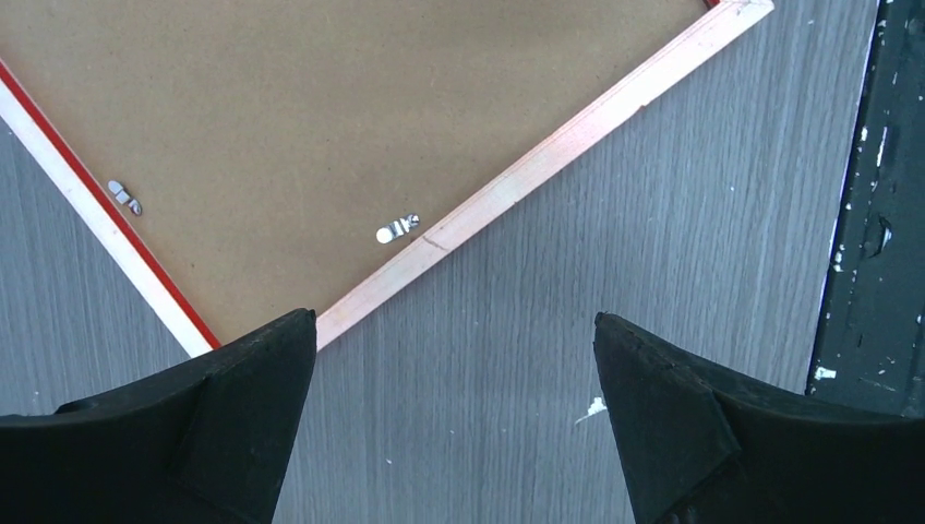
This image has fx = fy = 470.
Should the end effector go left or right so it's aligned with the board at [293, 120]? Left
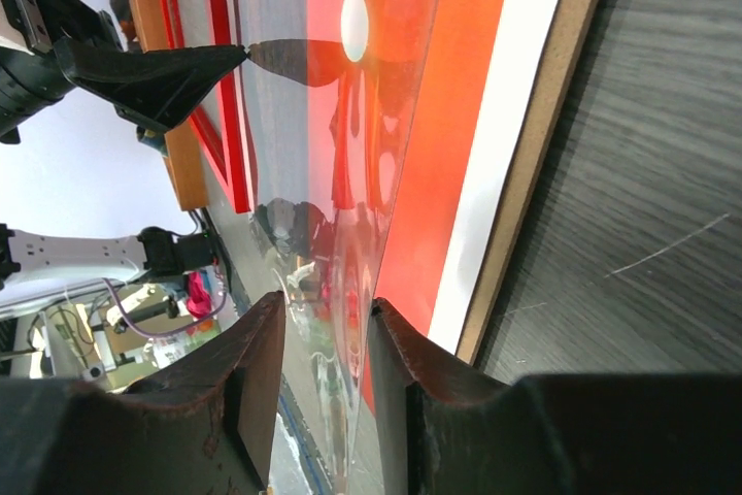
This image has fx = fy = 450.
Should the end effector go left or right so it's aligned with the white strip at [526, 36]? Right
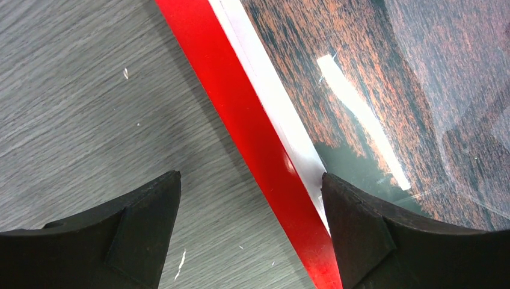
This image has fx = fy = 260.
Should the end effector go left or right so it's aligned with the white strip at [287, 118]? Right
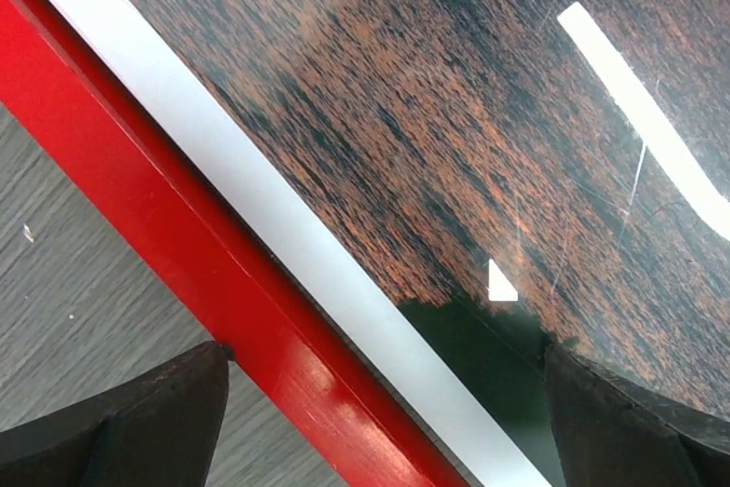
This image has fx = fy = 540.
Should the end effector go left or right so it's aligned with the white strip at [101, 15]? Left
